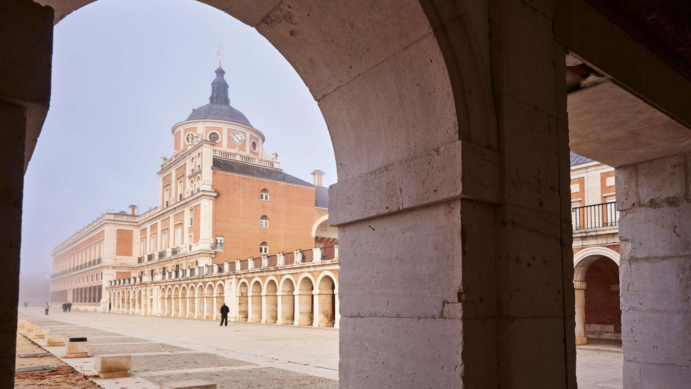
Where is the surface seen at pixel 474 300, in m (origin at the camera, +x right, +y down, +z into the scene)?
(0.63, 0.52, 2.53)

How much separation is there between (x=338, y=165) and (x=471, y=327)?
1391 millimetres

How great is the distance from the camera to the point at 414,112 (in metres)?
2.85

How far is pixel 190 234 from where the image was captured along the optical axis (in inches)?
1713

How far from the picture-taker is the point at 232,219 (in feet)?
140

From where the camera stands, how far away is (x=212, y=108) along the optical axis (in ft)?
182

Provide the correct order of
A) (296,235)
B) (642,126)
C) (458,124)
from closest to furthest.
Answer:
1. (458,124)
2. (642,126)
3. (296,235)

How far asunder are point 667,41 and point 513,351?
350 centimetres

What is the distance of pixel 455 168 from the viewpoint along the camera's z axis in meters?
2.56

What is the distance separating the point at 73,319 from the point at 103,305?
28.5 metres

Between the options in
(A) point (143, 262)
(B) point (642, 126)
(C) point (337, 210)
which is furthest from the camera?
(A) point (143, 262)

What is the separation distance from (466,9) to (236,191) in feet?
137

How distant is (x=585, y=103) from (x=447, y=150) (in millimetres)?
2181

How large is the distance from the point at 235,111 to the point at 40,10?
5692cm

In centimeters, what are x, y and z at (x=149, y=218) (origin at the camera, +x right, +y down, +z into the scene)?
(-2063, 256, 5475)

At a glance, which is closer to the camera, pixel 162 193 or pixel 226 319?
pixel 226 319

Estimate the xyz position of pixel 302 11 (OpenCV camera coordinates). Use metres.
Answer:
(-0.24, -1.03, 2.93)

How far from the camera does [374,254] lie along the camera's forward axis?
3037mm

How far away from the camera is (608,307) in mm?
19875

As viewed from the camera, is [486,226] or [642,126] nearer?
[486,226]

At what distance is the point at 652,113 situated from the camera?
4391mm

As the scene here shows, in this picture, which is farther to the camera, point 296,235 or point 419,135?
point 296,235

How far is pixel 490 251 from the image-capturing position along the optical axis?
8.79 feet
